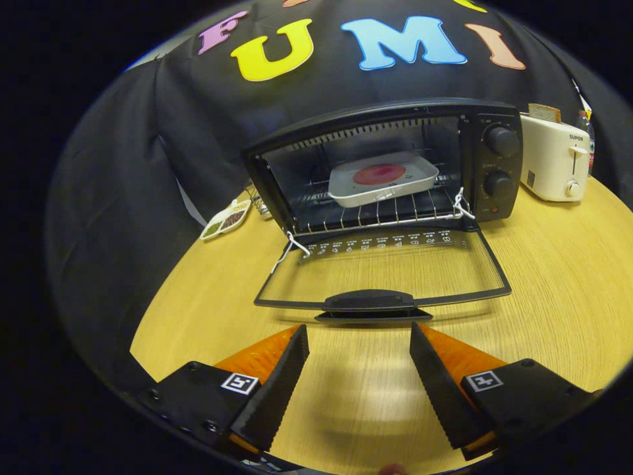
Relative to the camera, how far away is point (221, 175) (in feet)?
2.689

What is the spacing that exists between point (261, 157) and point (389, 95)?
53.0 centimetres

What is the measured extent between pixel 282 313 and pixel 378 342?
5.17 inches

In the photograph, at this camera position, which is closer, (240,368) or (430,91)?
(240,368)

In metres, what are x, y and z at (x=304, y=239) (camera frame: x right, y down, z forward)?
(-0.019, 0.004, 0.326)

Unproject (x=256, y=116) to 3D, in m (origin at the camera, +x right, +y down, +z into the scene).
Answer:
(-0.250, -0.496, 0.630)

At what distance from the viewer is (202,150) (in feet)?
2.450

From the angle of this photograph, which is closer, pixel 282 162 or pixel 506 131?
pixel 506 131

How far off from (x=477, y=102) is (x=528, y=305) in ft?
0.805

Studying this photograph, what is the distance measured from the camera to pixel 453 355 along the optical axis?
7.9cm

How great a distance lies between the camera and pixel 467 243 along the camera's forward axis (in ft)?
0.674

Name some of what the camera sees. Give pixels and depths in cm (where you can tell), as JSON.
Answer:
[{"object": "white tray", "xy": [349, 191]}, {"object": "handle", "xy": [370, 302]}, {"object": "wooden table", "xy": [579, 264]}, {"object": "white pop-up toaster", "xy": [554, 165]}, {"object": "black toaster oven", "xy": [492, 165], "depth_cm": 15.9}]

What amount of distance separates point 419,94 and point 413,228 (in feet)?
1.821

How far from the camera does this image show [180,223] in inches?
31.85

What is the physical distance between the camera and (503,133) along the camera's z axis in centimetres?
12.2

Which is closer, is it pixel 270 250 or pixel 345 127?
pixel 345 127

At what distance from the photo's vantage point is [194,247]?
56.7cm

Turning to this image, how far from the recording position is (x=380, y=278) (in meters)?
0.229
